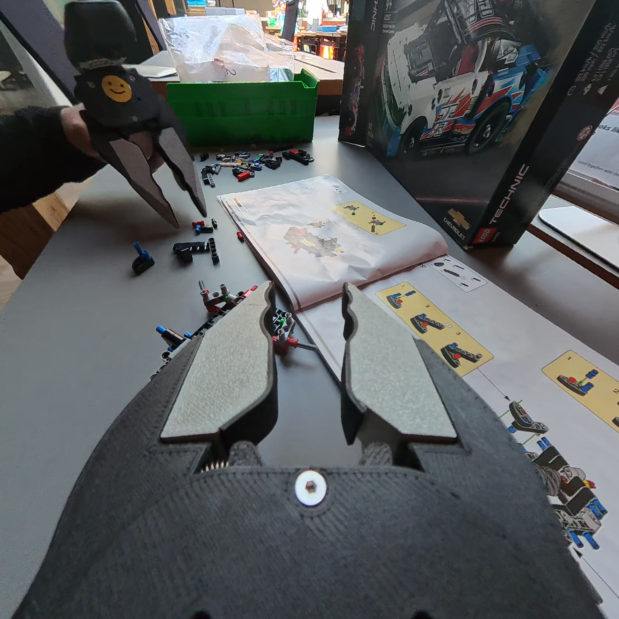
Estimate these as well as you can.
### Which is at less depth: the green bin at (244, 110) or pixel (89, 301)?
Pixel (89, 301)

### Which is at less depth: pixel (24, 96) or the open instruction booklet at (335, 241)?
The open instruction booklet at (335, 241)

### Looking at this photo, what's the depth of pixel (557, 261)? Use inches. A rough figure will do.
11 inches

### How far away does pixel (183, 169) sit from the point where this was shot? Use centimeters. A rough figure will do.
31 centimeters

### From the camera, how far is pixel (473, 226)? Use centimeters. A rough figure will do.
29 centimeters

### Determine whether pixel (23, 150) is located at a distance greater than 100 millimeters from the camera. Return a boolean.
True

